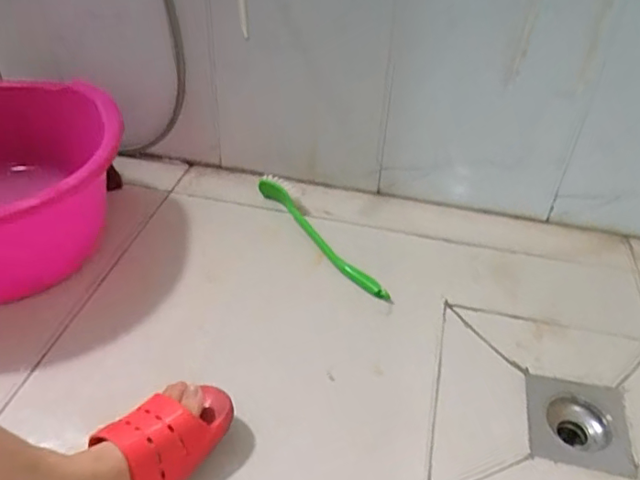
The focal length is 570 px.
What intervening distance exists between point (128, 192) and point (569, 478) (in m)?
0.82

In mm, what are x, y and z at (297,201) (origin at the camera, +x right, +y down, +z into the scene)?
(-39, -66, 988)

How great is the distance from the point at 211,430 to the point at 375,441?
0.622 feet

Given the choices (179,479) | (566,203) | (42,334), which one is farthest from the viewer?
(566,203)

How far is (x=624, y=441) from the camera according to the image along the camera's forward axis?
2.281 ft

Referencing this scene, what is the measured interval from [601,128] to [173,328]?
708 millimetres

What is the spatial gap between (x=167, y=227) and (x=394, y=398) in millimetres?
493

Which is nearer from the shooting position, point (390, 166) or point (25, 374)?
point (25, 374)

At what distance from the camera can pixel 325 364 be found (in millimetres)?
723

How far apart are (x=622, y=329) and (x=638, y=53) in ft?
1.32

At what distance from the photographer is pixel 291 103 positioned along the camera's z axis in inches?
42.90

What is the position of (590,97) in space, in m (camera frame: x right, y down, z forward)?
(0.408, -0.215, 0.864)

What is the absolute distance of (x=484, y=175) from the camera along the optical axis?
100.7cm

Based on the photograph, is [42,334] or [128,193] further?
[128,193]

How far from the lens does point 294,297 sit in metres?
0.78

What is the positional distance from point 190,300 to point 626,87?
70.4 cm

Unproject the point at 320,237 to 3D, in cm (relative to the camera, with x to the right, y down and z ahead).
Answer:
(0.1, -0.4, 96.9)

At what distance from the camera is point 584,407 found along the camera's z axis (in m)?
0.74

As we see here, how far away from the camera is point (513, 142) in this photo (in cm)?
97.2

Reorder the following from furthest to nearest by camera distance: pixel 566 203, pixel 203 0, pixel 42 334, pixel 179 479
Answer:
pixel 566 203 > pixel 203 0 > pixel 42 334 > pixel 179 479

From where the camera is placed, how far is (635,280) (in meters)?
0.91

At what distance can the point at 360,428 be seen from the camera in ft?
2.22

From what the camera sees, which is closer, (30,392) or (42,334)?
(30,392)
